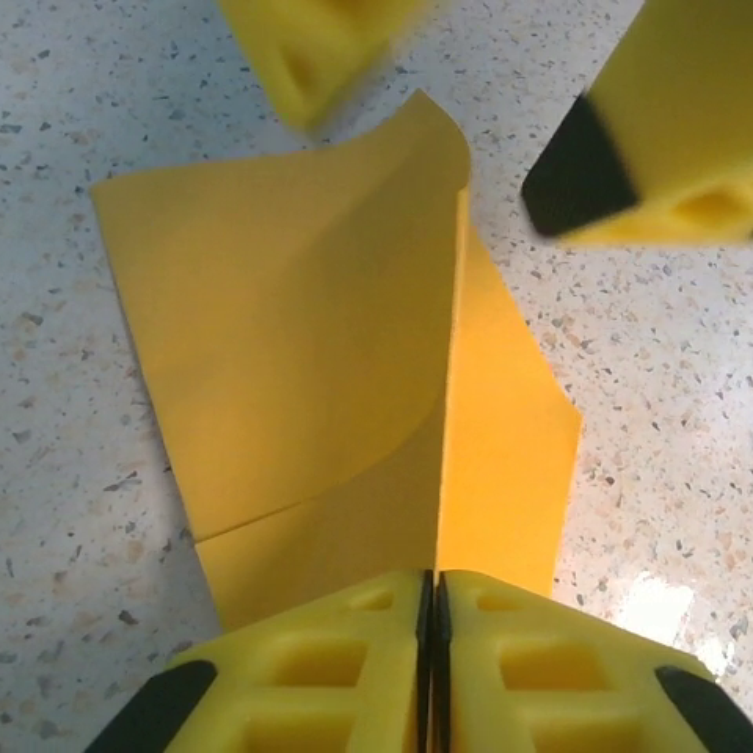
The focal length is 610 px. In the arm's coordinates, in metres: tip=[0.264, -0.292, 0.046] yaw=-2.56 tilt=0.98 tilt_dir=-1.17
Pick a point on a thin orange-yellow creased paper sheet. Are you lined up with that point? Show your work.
Thin orange-yellow creased paper sheet: at (366, 416)
Going straight down, the gripper lands at: (391, 623)
Offset right in the picture ≈ -0.008 m
Offset up in the picture ≈ 0.045 m
Picture right, in the arm's axes = (cos(yaw), sin(yaw)) = (cos(-2.56), sin(-2.56)) = (-0.836, -0.549)
Picture up, in the arm's axes = (-sin(yaw), cos(yaw)) = (0.549, -0.836)
Move = offset right × picture right + offset up × picture up = -0.008 × (-0.836, -0.549) + 0.045 × (0.549, -0.836) = (0.031, -0.033) m
New position = tip + move = (0.264, -0.292) + (0.031, -0.033) = (0.295, -0.325) m
Length of the move = √(0.031² + (-0.033)²) = 0.045 m
Lined up (within 0.02 m)? 0.045 ≥ 0.02, so no
